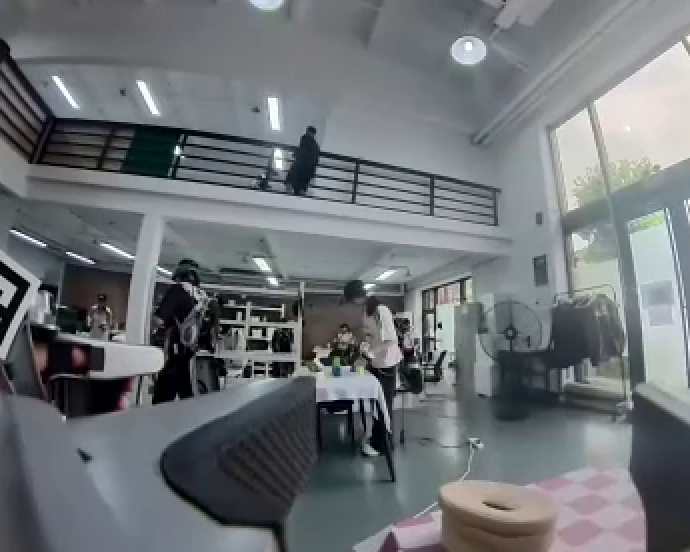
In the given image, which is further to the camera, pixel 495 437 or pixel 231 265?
pixel 231 265

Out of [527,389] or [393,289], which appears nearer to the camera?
[527,389]

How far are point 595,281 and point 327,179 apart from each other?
429.0 centimetres

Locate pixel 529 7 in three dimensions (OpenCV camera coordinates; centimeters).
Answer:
(210.1, -361.1, 250.4)

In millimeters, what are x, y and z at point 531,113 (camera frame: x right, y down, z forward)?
(3043, -2871, 4008)

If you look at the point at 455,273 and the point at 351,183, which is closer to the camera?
the point at 351,183

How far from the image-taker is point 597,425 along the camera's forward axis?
223.8cm

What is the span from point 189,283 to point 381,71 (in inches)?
193.92

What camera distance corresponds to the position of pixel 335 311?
8759 mm

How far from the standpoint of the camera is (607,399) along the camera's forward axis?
256.6 cm

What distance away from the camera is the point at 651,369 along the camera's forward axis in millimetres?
2164

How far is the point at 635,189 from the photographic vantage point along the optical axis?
2320 millimetres

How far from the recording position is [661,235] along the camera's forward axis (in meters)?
2.057

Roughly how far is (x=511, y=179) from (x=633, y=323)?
3.310 metres

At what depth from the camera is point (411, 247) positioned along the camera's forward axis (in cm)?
469.8

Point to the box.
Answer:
(495, 523)

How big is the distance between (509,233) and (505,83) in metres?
3.168

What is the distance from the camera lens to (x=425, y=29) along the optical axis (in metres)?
4.129
